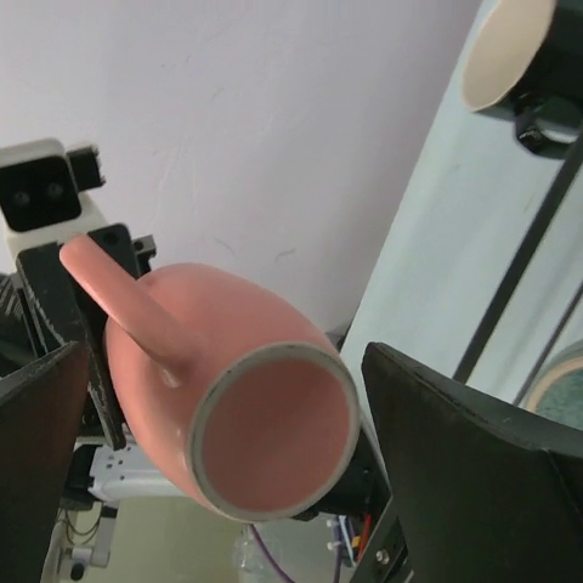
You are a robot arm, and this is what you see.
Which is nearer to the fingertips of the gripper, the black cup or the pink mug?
the pink mug

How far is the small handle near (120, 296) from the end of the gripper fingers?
about 3.6 cm

